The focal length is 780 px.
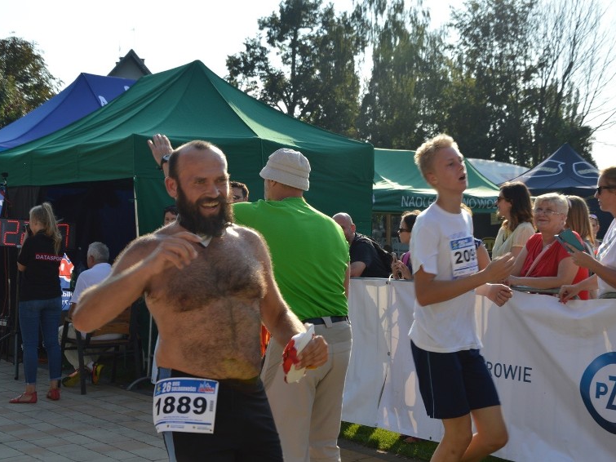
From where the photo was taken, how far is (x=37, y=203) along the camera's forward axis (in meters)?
10.4

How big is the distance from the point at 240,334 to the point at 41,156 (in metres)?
7.81

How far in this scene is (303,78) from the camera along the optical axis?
5004 centimetres

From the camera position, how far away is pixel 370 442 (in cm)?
636

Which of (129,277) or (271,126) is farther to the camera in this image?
(271,126)

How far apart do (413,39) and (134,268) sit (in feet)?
154

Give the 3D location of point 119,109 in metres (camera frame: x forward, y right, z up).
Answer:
(10.65, -2.58, 1.66)

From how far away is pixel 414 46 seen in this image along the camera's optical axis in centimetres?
4749

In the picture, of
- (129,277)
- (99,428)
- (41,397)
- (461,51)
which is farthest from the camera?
(461,51)

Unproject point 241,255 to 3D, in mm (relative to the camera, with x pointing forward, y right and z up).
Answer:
(2874, -248, -89)

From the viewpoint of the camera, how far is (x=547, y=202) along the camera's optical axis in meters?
5.30

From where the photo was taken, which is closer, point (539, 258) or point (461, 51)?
point (539, 258)

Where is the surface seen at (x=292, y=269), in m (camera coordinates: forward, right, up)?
(4.01, -0.08, -0.20)

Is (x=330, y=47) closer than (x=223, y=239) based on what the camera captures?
No

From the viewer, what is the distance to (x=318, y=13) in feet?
164

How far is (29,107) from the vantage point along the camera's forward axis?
31.2m

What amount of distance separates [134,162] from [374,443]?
4161 mm

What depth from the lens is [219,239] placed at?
9.30 ft

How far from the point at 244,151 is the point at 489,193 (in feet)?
28.8

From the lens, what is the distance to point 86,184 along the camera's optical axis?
11494 mm

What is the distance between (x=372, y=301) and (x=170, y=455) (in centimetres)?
406

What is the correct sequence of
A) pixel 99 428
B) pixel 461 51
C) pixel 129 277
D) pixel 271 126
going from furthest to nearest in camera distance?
pixel 461 51, pixel 271 126, pixel 99 428, pixel 129 277

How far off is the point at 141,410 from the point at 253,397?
536 cm
